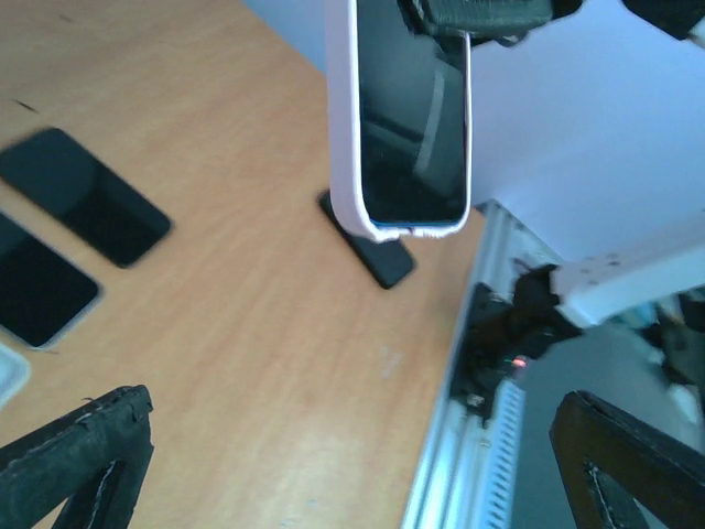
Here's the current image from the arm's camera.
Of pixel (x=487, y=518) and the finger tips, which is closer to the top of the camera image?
the finger tips
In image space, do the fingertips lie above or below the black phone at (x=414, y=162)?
below
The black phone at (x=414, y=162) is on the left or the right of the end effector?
right
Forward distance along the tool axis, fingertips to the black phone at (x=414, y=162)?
8 cm
